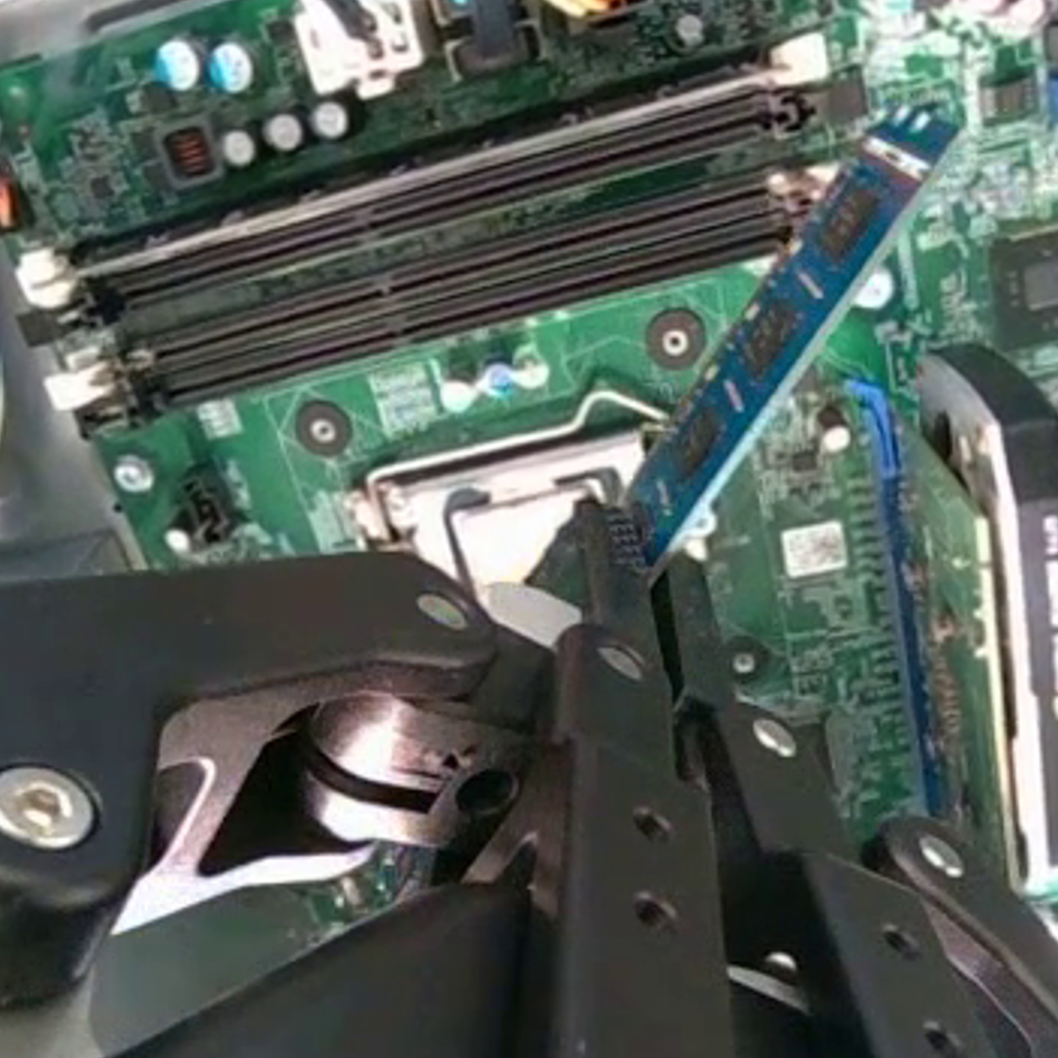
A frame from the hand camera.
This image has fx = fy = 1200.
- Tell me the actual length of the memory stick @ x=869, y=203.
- 6.4 cm
